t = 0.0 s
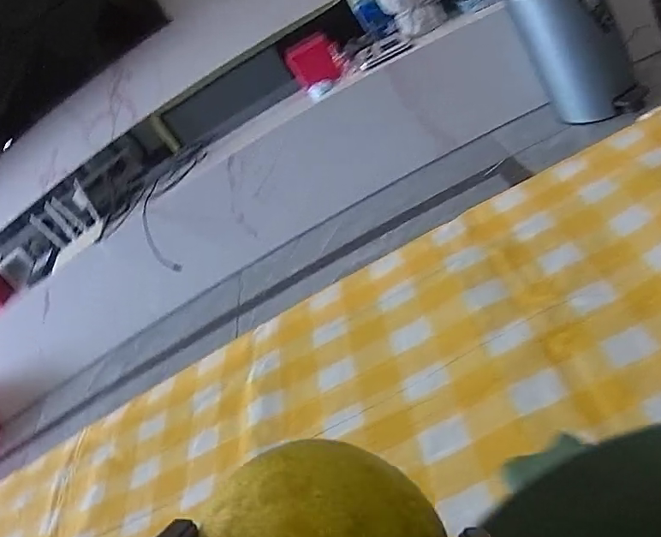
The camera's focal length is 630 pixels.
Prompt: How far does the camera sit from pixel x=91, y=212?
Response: ~1.88 metres.

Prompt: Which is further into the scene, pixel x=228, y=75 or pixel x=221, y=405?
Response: Pixel x=228, y=75.

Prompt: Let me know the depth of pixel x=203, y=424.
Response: ~0.51 metres.

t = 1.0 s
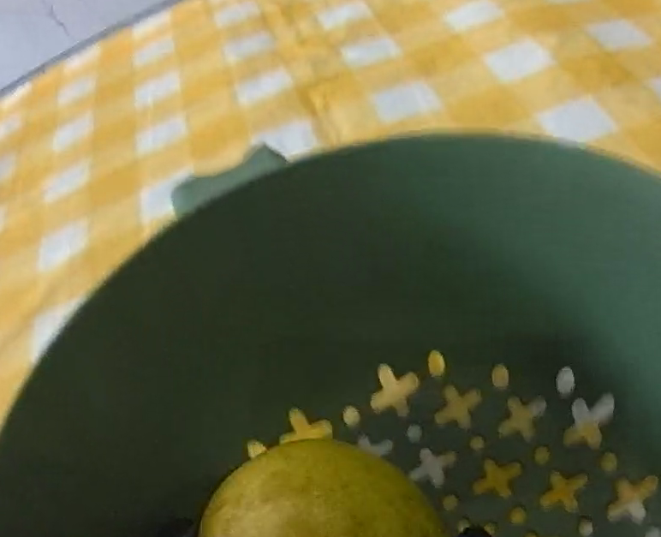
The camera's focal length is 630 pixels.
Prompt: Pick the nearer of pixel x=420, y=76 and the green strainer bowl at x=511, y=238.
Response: The green strainer bowl at x=511, y=238.

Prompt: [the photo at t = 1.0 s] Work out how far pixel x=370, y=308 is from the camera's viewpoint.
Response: ~0.19 metres.

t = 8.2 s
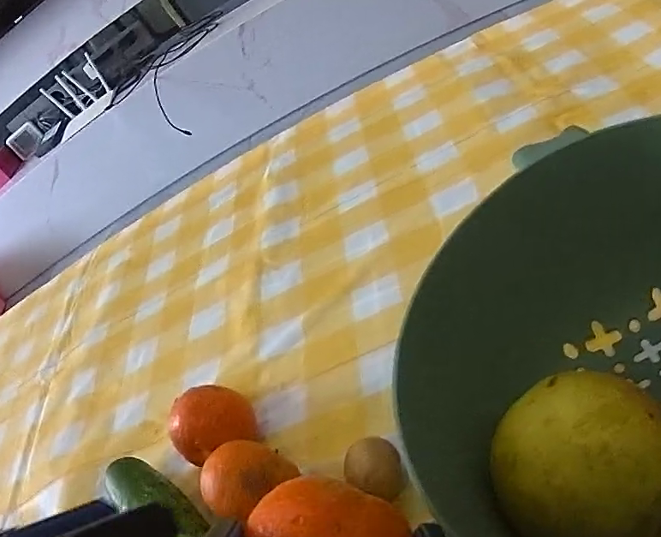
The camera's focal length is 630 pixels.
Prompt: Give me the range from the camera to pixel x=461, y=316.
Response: ~0.23 metres.

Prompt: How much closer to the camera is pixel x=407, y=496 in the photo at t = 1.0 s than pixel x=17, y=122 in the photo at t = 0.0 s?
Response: 1.60 metres.

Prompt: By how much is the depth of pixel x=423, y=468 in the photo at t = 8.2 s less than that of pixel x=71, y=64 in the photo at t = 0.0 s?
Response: 1.49 metres.

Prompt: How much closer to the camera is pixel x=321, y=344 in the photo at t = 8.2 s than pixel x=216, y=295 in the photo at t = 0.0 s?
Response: 1.41 metres.

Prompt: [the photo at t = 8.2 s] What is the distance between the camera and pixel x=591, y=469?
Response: ~0.17 metres.

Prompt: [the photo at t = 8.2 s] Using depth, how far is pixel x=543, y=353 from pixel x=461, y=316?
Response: ~0.05 metres.

